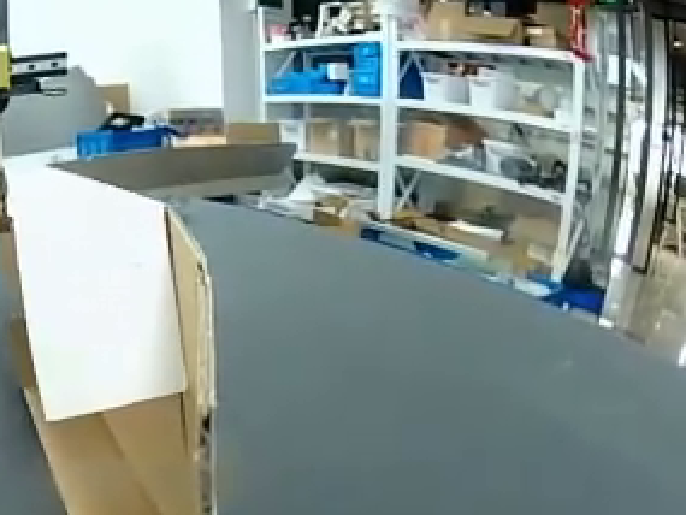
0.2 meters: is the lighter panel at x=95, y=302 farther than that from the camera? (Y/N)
N.
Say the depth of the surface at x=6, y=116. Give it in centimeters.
247.4 centimeters.
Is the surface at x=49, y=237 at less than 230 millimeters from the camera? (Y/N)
Y.
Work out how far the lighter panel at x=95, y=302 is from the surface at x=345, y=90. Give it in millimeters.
3360 millimeters.
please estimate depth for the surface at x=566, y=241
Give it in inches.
94.4 inches.
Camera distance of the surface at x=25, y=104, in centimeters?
257.5 centimeters.
